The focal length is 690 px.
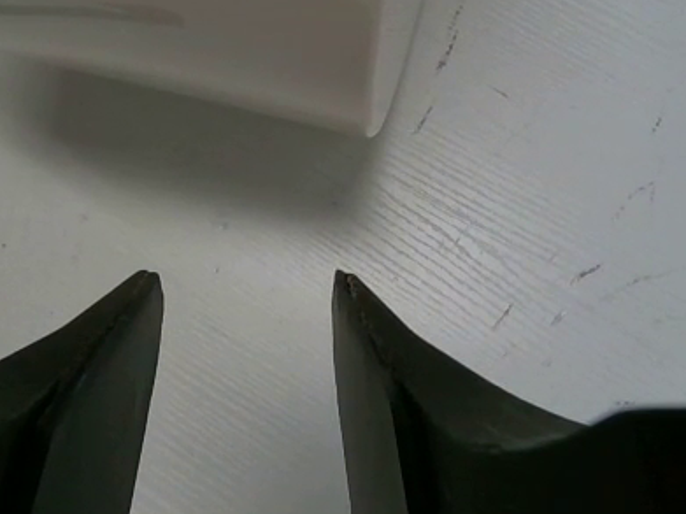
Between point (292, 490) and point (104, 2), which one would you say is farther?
point (292, 490)

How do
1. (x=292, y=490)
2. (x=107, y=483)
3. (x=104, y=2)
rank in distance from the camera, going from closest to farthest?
(x=107, y=483)
(x=104, y=2)
(x=292, y=490)

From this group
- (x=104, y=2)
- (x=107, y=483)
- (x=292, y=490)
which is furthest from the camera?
(x=292, y=490)

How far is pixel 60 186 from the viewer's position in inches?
13.97

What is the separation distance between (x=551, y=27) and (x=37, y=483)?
338 millimetres

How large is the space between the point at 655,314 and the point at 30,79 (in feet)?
1.12

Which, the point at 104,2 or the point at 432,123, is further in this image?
the point at 432,123

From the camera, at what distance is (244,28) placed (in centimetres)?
17.7

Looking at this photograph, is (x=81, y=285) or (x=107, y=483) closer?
(x=107, y=483)

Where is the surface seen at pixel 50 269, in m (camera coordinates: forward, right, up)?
(0.350, -0.155, -0.007)

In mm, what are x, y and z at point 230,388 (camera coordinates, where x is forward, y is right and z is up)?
(339, -56, -64)

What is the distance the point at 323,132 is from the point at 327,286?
0.258 feet

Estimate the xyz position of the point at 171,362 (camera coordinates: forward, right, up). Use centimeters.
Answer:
(34.2, -8.7, -5.3)

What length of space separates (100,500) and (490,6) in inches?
12.53

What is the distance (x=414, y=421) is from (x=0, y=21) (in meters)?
0.20

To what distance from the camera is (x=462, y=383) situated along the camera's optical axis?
9.2 centimetres

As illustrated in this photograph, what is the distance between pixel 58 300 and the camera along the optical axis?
349 mm

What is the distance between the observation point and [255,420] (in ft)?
1.10

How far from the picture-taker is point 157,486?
336 millimetres

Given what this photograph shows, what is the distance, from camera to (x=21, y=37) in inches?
8.45

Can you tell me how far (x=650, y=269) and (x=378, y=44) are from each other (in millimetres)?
214

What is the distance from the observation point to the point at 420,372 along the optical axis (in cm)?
9.4

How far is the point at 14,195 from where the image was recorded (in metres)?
0.36
